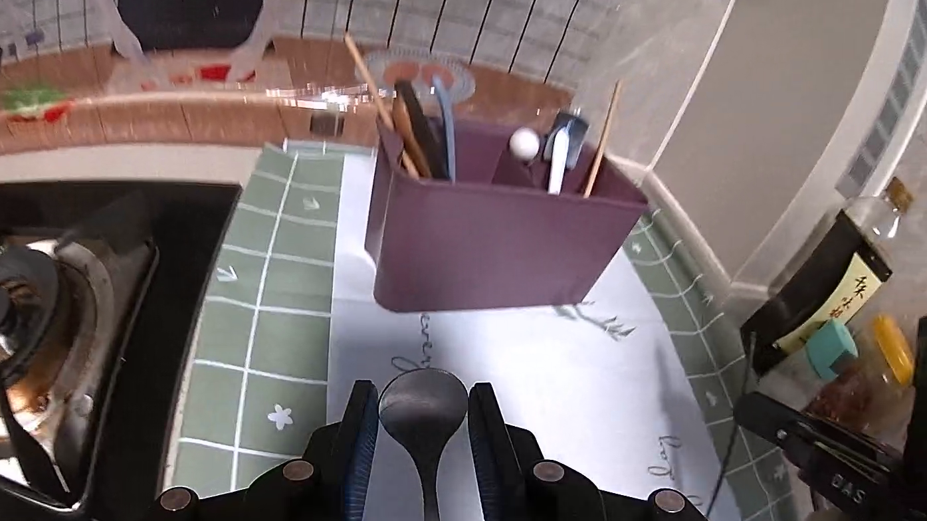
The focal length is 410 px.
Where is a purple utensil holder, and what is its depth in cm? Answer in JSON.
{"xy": [480, 240], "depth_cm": 24.2}
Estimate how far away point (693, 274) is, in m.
0.359
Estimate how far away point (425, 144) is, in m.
0.241
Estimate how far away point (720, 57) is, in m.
0.316
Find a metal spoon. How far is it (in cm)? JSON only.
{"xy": [424, 405], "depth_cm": 13.1}
